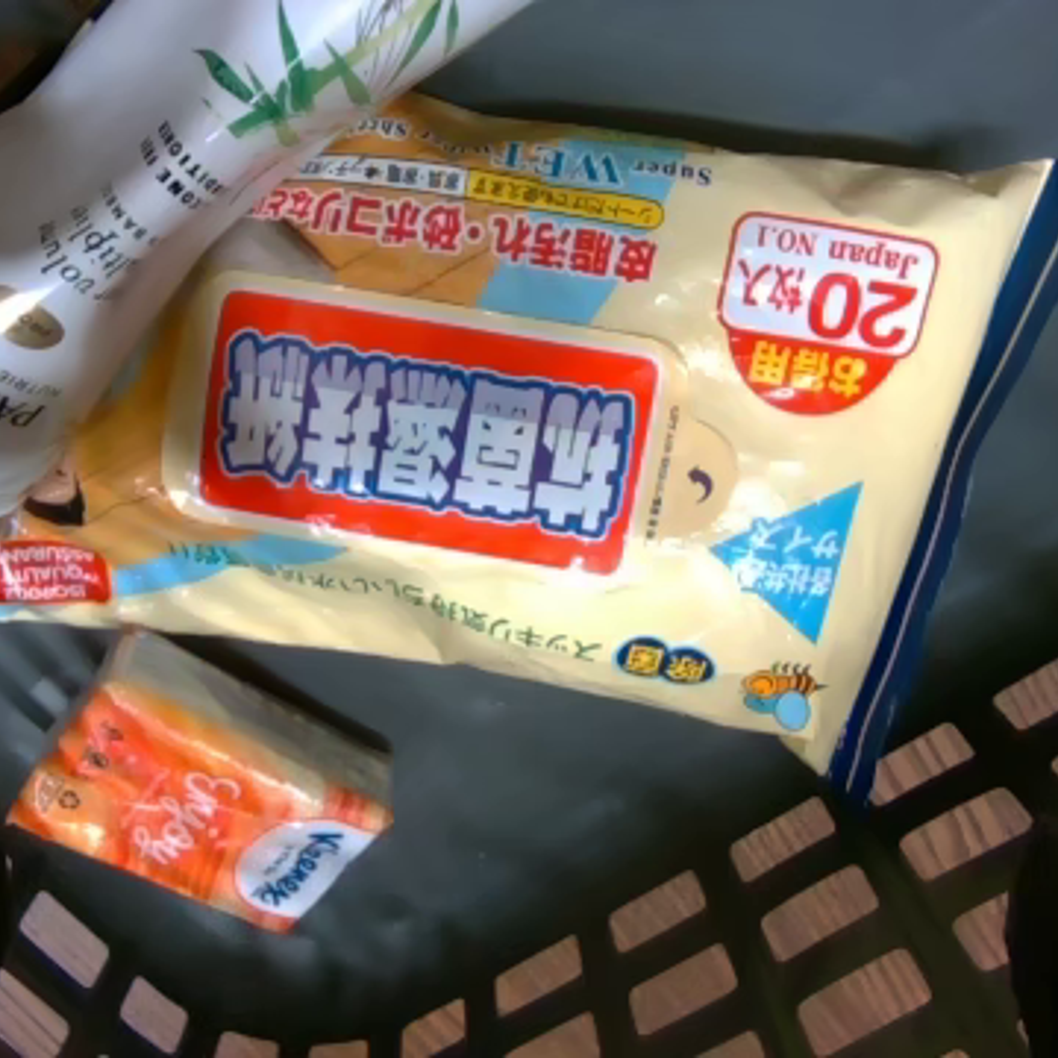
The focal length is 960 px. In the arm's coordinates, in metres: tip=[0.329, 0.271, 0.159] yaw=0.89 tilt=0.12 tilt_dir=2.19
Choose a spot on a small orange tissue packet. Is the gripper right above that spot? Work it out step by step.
Small orange tissue packet: at (201, 800)
Where the gripper would land: (472, 546)
Error right in the picture ≈ -0.060 m
Error up in the picture ≈ -0.065 m
Picture right, in the arm's axes = (cos(yaw), sin(yaw)) = (cos(0.89), sin(0.89)) = (0.629, 0.777)
Picture up, in the arm's axes = (-sin(yaw), cos(yaw)) = (-0.777, 0.629)
Move = error right × picture right + error up × picture up = -0.060 × (0.629, 0.777) + (-0.065) × (-0.777, 0.629) = (0.013, -0.088) m
Goal = tip + move = (0.329, 0.271) + (0.013, -0.088) = (0.342, 0.183) m
Distance to move = √(0.013² + (-0.088)²) = 0.089 m
Lined up (within 0.02 m)? 0.089 ≥ 0.02, so no
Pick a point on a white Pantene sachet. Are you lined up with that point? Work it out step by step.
White Pantene sachet: at (48, 265)
Where the gripper would land: (472, 546)
Error right in the picture ≈ -0.061 m
Error up in the picture ≈ 0.053 m
Picture right, in the arm's axes = (cos(yaw), sin(yaw)) = (cos(0.89), sin(0.89)) = (0.629, 0.777)
Picture up, in the arm's axes = (-sin(yaw), cos(yaw)) = (-0.777, 0.629)
Move = error right × picture right + error up × picture up = -0.061 × (0.629, 0.777) + 0.053 × (-0.777, 0.629) = (-0.080, -0.014) m
Goal = tip + move = (0.329, 0.271) + (-0.080, -0.014) = (0.249, 0.257) m
Distance to move = √((-0.080)² + (-0.014)²) = 0.081 m
Lined up (within 0.02 m)? 0.081 ≥ 0.02, so no
